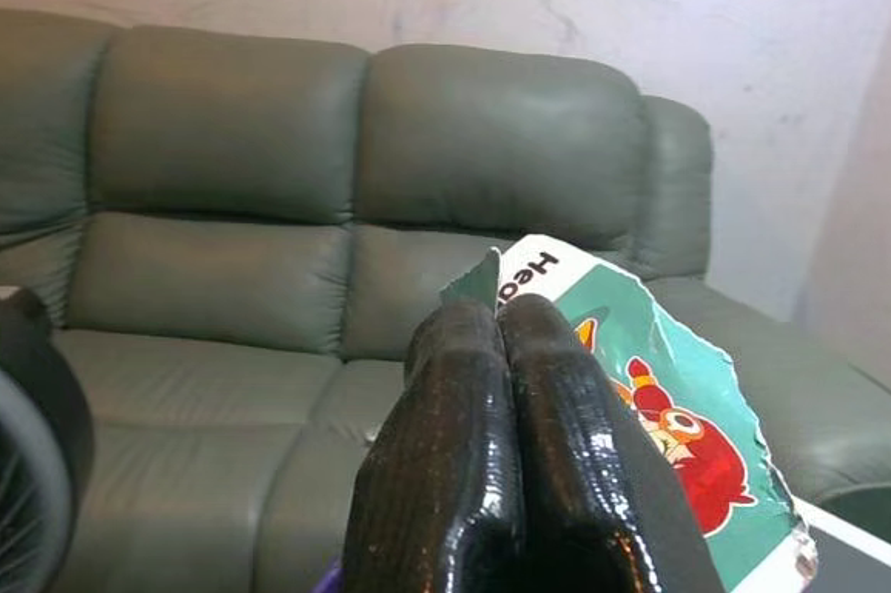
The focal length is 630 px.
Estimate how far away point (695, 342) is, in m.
0.137
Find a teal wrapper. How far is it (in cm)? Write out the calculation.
Pixel: (666, 415)
Opposite edges: (544, 238), (804, 586)
Apparent span = sqrt((804 - 544)**2 + (586 - 238)**2) = 434 px
True span ~ 8.4 cm
Distance = focal length * true span / apparent span = 630 * 8.4 / 434 = 12.2 cm
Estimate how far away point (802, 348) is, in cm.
91.2
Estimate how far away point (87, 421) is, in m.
0.417
